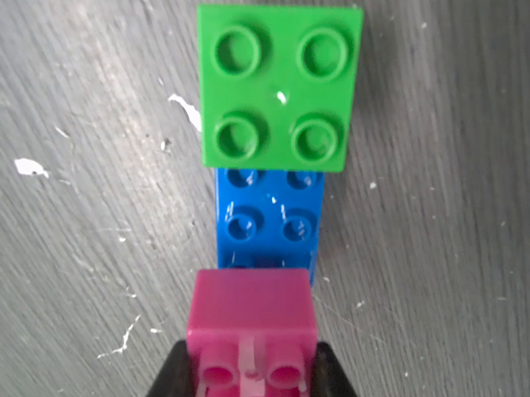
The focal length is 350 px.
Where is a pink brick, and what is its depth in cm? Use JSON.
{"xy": [250, 305], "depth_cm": 8.7}
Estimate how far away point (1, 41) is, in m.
0.10
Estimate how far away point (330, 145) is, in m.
0.08
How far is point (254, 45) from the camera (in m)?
0.07
